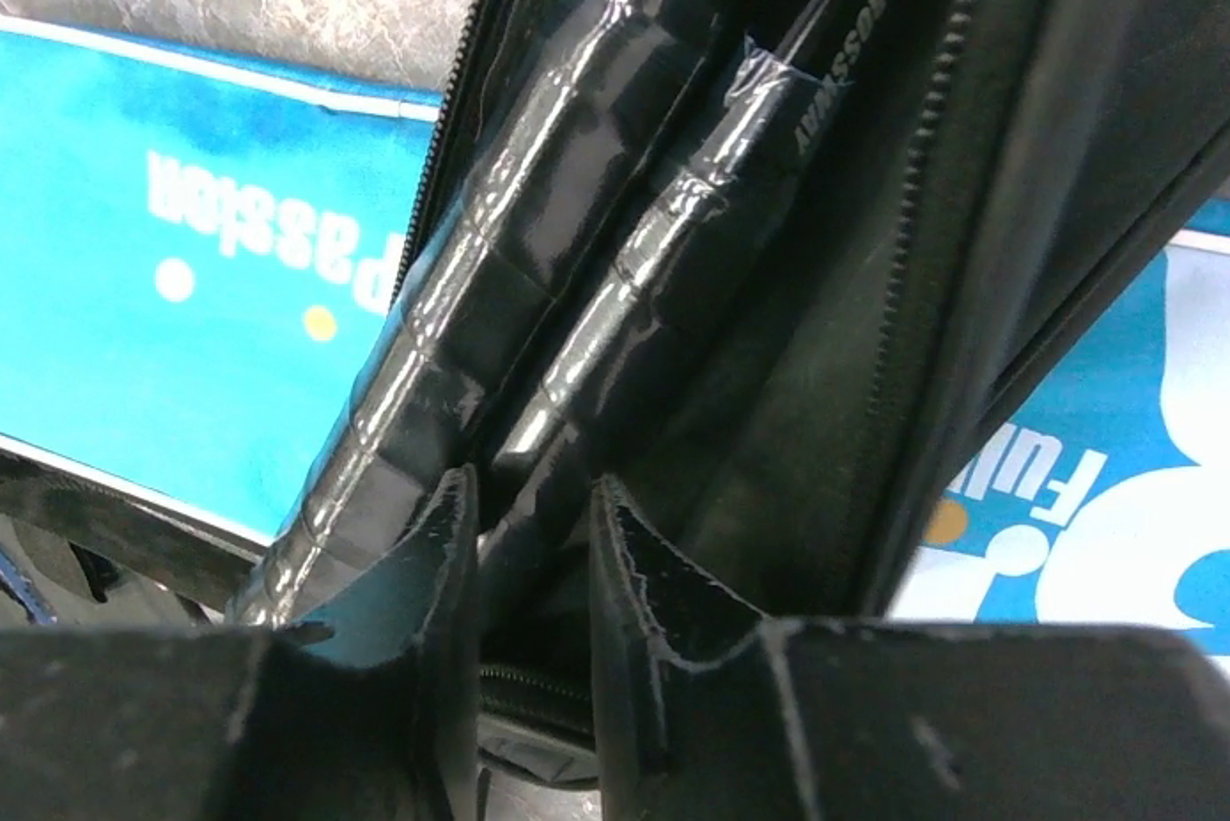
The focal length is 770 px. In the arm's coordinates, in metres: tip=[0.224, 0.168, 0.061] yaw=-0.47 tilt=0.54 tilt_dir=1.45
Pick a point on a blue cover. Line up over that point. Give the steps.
Blue cover: at (117, 203)
Spot straight below the gripper: (540, 486)
Offset right in the image ≈ -0.109 m
Offset up in the image ≈ 0.048 m
Image right, in the arm's axes = (cos(yaw), sin(yaw)) = (cos(-0.47), sin(-0.47)) = (0.892, -0.453)
Image up, in the arm's axes = (-sin(yaw), cos(yaw)) = (0.453, 0.892)
Move = offset right × image right + offset up × image up = -0.109 × (0.892, -0.453) + 0.048 × (0.453, 0.892) = (-0.075, 0.092) m
Goal = tip + move = (0.224, 0.168) + (-0.075, 0.092) = (0.149, 0.260) m
Distance to move = √((-0.075)² + 0.092²) = 0.119 m
Lined up already (within 0.02 m)? 0.119 ≥ 0.02, so no
